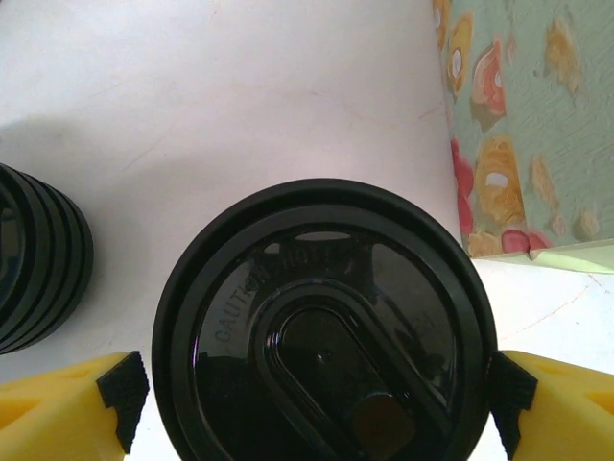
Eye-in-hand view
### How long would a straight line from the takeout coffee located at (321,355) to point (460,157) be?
150mm.

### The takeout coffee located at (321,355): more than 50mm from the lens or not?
Yes.

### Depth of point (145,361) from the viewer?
200mm.

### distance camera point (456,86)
202mm.

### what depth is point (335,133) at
218mm.

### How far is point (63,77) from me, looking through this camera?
222mm.

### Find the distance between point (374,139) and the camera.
218mm.

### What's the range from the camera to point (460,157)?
202mm.

